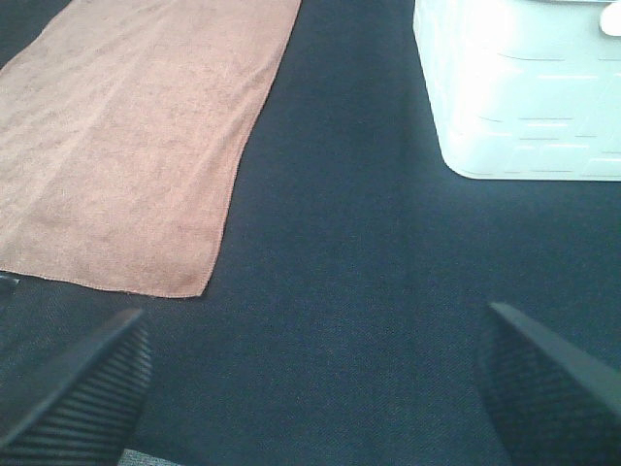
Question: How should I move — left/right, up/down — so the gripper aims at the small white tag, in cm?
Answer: 17.1 right, 8.0 up

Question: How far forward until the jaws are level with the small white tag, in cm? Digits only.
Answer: 18.8

